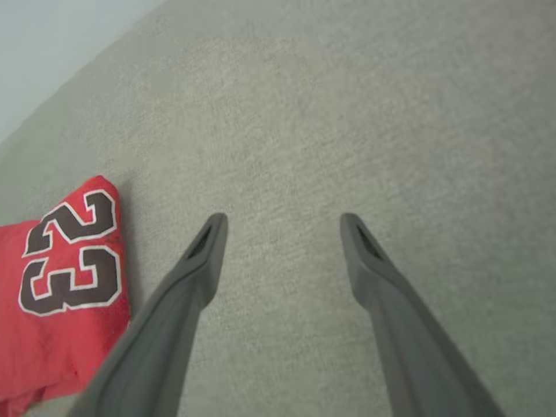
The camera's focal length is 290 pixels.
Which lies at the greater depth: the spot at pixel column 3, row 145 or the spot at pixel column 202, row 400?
The spot at pixel column 3, row 145 is deeper.
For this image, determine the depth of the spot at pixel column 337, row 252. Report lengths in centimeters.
15.8 cm or so.
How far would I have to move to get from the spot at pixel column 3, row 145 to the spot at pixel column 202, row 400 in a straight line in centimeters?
Close to 58.3 cm.
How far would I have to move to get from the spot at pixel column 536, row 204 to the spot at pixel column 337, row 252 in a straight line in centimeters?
Best guess: 9.5 cm.
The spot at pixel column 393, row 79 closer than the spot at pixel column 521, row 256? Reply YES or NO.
NO.
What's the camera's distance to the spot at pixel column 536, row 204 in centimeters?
12.5 cm, roughly.
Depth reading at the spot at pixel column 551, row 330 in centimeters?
That's 11.4 cm.
